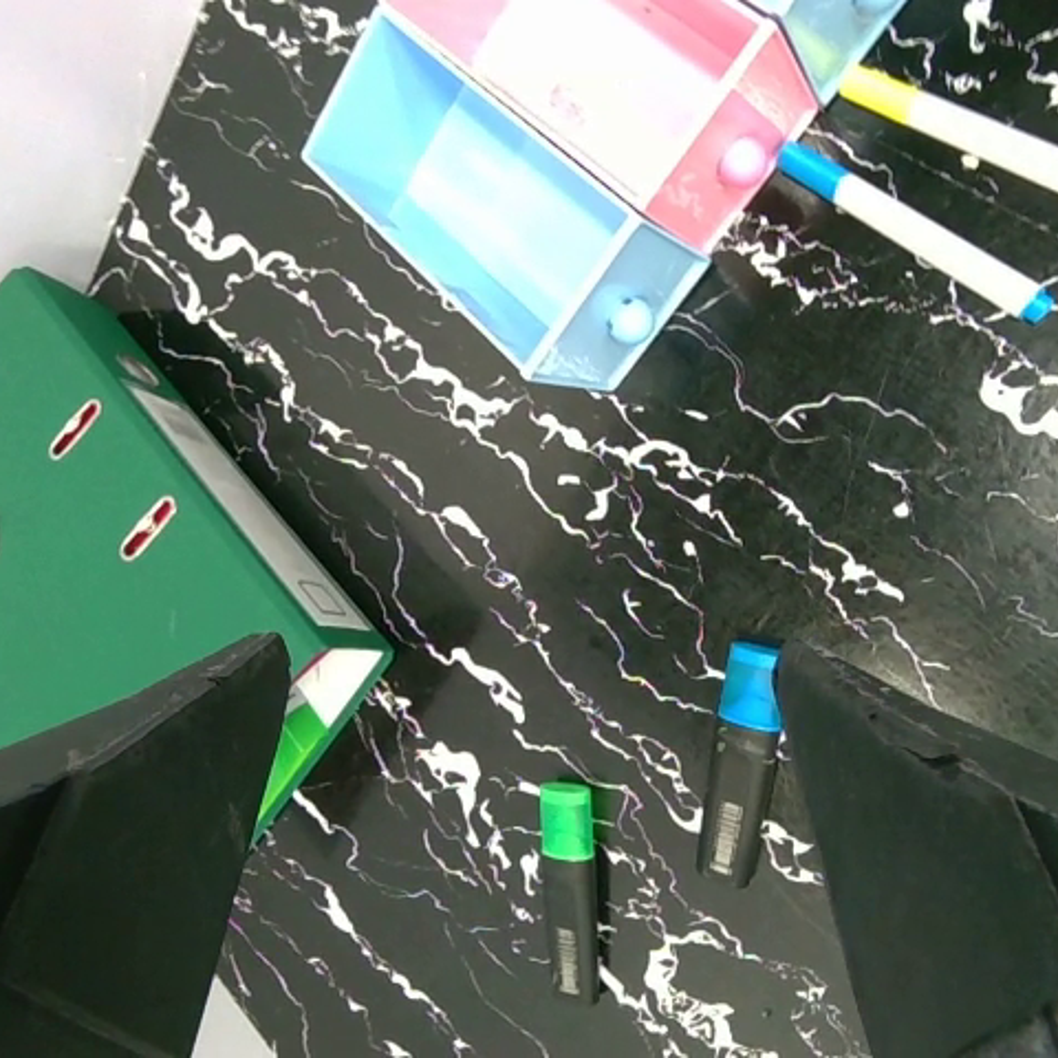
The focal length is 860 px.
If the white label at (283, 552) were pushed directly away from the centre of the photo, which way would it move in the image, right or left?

left

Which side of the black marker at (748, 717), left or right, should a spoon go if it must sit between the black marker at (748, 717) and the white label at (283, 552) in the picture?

left

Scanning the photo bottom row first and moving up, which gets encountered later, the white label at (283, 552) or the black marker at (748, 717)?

the white label

